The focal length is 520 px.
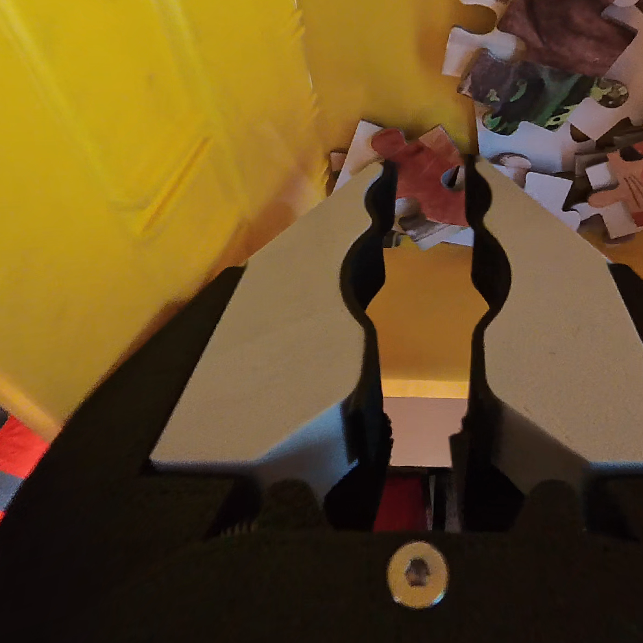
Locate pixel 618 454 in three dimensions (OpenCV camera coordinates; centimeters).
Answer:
(3.7, 1.6, 6.3)

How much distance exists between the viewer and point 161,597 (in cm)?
6.0

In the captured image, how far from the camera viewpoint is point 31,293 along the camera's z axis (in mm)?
73

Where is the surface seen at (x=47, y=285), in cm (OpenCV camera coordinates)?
(-3.3, -0.6, 7.4)

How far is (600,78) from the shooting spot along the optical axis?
110mm

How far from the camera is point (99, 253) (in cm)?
8.1

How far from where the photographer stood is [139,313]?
92 millimetres

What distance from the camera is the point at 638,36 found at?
10.2 centimetres

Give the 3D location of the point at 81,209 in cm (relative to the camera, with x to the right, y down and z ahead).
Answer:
(-3.1, -1.6, 7.6)

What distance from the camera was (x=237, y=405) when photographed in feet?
0.258

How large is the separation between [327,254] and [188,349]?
1.12 inches

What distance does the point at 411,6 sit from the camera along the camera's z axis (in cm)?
11.3

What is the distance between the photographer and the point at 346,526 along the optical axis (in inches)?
5.86

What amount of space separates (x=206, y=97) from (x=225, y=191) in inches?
0.76
